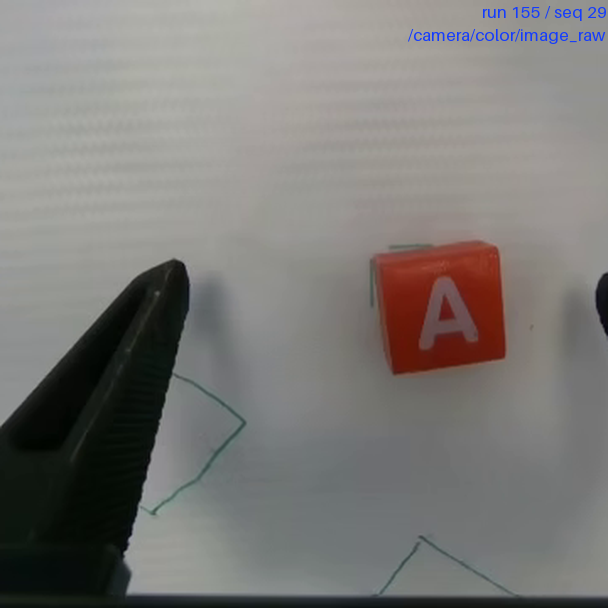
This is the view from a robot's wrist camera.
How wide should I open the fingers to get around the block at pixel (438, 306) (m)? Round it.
~0.03m
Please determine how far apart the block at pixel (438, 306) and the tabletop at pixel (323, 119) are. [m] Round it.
~0.06m
